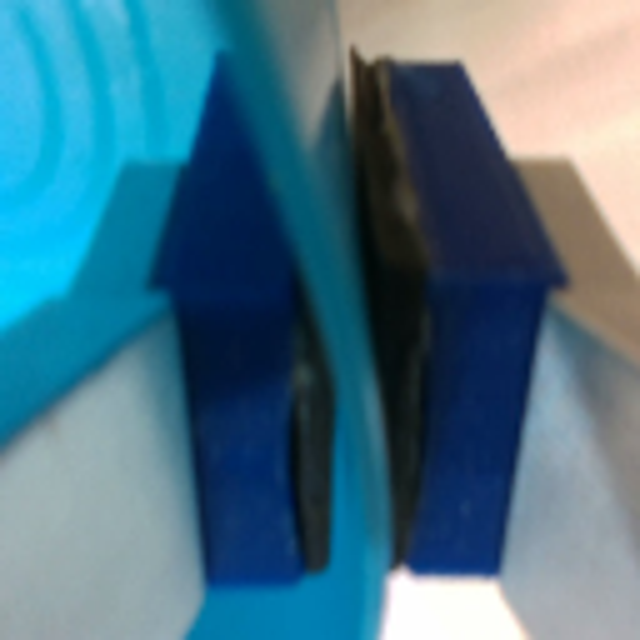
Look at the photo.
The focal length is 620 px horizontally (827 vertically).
Depth to pixel 442,27, please. (Unit: cm)
Answer: approx. 17.6 cm
Depth to pixel 547,37, please. (Unit: cm)
Answer: approx. 17.1 cm
Depth to pixel 452,37, please. (Unit: cm)
Answer: approx. 17.5 cm
Depth to pixel 597,142, please. (Unit: cm)
Answer: approx. 17.4 cm
Depth to pixel 612,47, please. (Unit: cm)
Answer: approx. 16.9 cm
Depth to pixel 527,132, please. (Unit: cm)
Answer: approx. 17.6 cm
